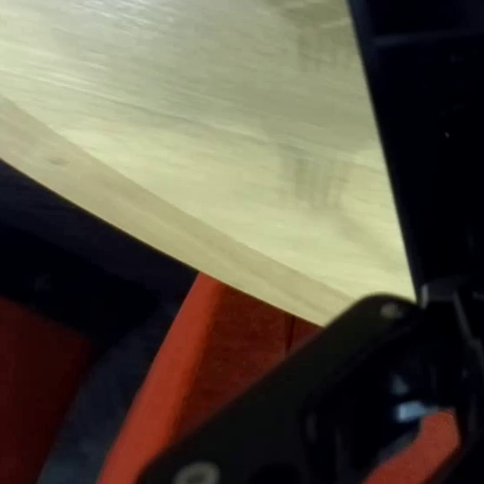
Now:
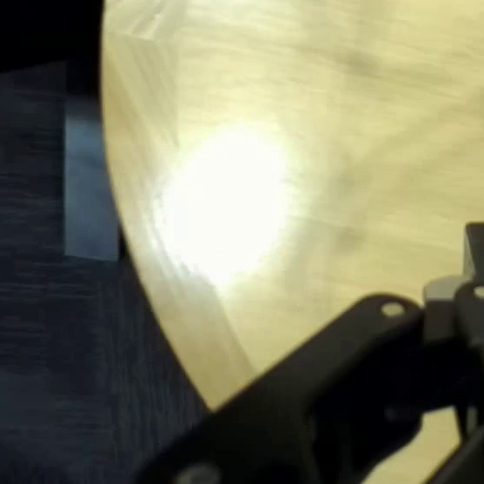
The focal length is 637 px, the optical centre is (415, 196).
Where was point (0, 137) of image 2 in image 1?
out of view
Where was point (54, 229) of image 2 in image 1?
out of view
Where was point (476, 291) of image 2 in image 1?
on the gripper
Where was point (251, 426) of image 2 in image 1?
on the gripper
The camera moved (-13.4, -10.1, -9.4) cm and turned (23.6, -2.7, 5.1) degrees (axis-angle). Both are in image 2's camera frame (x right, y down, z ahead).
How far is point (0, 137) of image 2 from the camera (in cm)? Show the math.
Same point in image 1: out of view, so can't triangulate
Estimated depth: about 81.4 cm
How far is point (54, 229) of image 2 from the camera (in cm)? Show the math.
Same point in image 1: out of view, so can't triangulate
Estimated depth: about 85.7 cm
